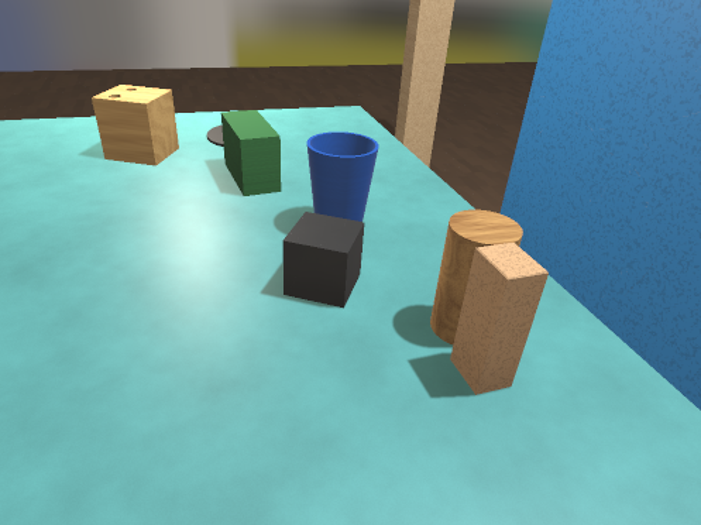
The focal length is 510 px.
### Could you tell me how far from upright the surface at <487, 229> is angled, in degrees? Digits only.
90

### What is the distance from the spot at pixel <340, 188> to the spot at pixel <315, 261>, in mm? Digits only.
102

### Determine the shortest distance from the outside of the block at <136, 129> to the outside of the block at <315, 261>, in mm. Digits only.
282

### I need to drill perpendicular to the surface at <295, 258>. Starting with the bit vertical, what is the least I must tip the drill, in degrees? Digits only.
90

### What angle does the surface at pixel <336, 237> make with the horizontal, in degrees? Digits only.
0

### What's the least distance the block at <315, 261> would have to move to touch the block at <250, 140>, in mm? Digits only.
149

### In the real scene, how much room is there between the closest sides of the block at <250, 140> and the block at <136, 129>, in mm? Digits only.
77

